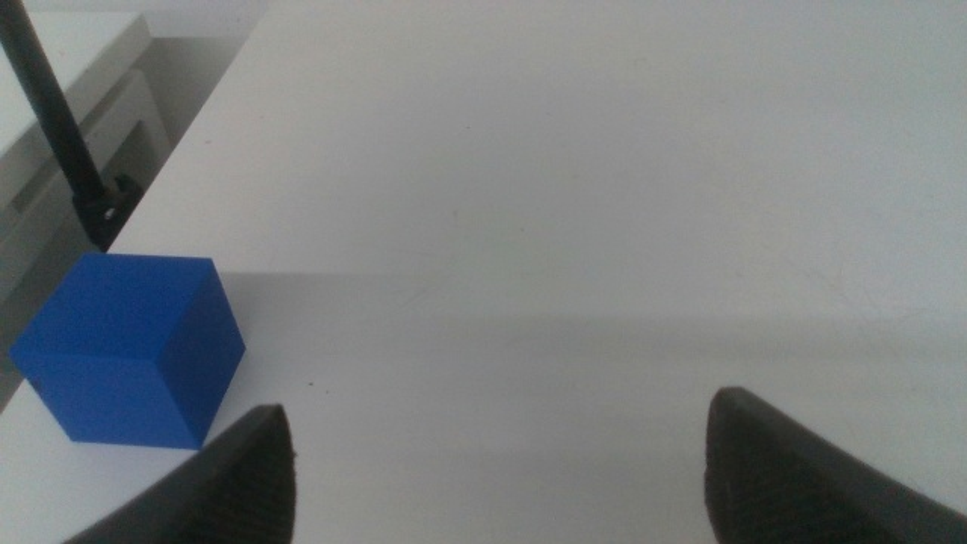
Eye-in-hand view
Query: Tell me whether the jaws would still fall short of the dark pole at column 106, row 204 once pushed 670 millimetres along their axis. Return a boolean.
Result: False
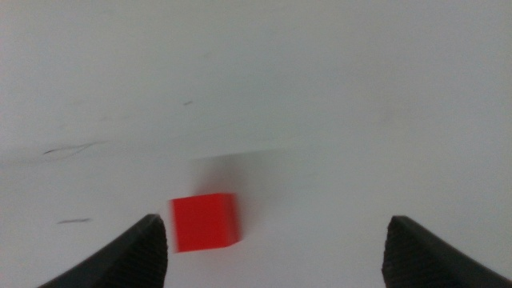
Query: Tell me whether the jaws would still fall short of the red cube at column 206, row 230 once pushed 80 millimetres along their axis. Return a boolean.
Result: True
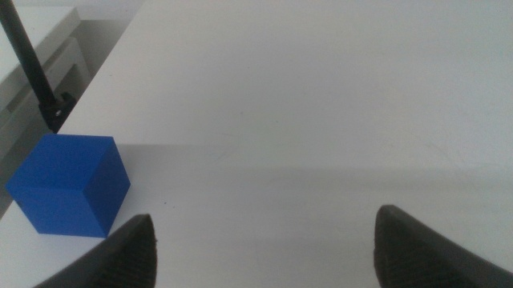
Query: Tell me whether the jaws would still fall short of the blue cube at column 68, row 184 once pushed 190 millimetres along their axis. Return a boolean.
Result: False
